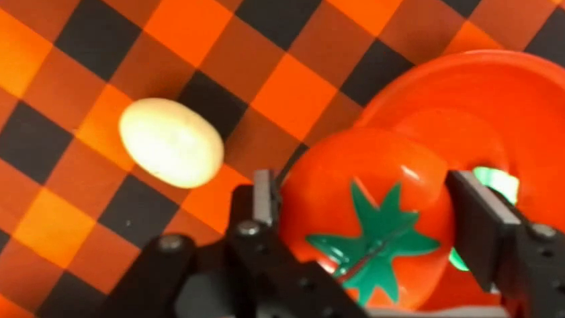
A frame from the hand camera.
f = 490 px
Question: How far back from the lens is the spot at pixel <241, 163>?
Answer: 31.6 cm

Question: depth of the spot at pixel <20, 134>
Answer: 30.6 cm

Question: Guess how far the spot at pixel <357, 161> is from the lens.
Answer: 14.8 cm

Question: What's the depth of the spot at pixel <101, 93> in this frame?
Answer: 30.3 cm

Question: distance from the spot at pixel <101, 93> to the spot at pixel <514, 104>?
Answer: 24.6 cm

